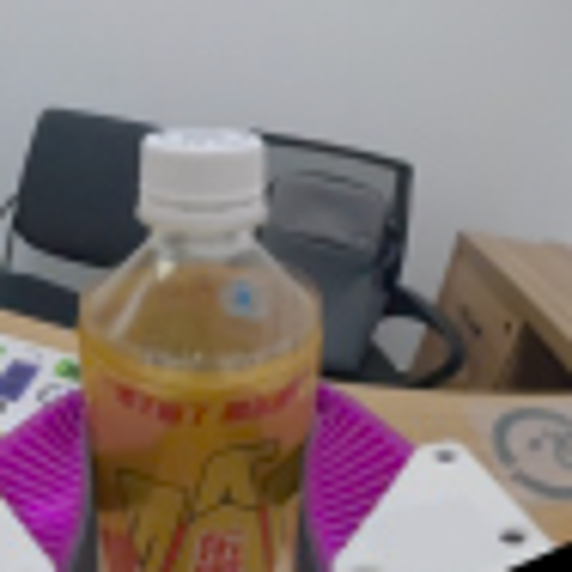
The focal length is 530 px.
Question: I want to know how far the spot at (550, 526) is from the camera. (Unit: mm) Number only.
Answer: 407

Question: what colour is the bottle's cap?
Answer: The bottle's cap is white.

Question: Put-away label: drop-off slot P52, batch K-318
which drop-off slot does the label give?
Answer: Slot P52

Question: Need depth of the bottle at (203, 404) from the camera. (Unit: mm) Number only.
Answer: 96

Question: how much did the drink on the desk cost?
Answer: Can't tell from the photo.

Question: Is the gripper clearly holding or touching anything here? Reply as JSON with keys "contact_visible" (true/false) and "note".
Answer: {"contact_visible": false, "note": "no clear grip or contact can be seen"}

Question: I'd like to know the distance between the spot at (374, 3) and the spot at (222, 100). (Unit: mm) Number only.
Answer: 532

